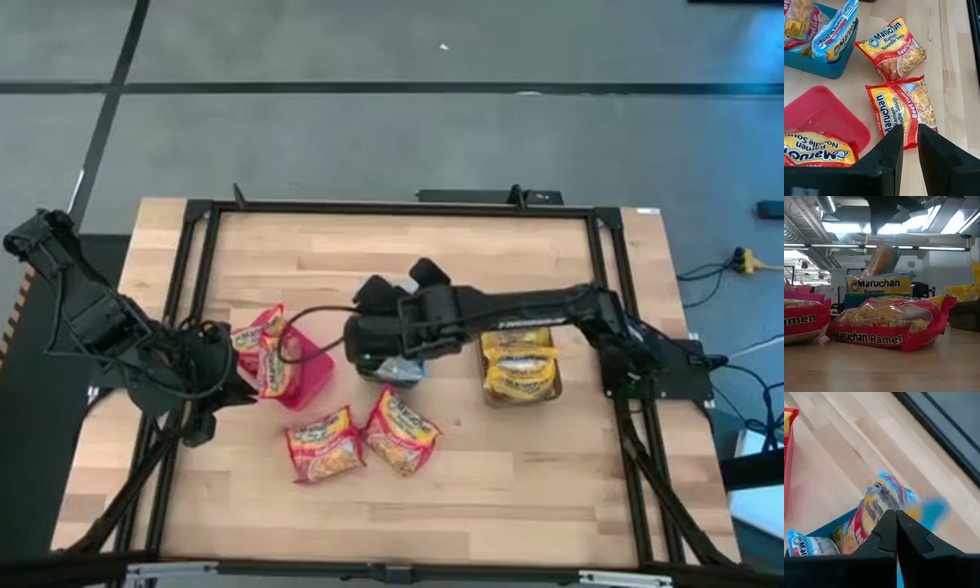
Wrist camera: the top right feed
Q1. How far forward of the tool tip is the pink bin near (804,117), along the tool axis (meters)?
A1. Approx. 0.182m.

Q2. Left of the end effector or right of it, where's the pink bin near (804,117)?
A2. Left.

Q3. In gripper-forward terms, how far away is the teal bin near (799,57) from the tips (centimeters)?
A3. Approx. 21.6cm.

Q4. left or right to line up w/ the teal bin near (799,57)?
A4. Left.

